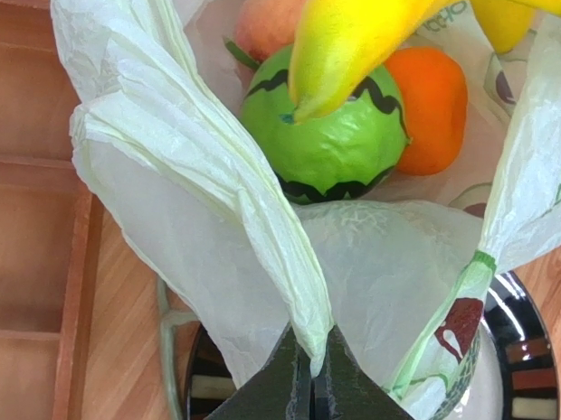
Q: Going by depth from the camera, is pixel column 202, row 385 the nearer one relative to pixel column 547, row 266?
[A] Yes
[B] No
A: [A]
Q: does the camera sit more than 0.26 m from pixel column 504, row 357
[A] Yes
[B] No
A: [A]
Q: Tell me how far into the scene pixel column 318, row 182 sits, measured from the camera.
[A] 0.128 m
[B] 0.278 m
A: [B]
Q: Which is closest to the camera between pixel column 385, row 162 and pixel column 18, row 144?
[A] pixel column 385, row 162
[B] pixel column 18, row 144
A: [A]
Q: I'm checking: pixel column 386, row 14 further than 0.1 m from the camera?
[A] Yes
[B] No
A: [A]
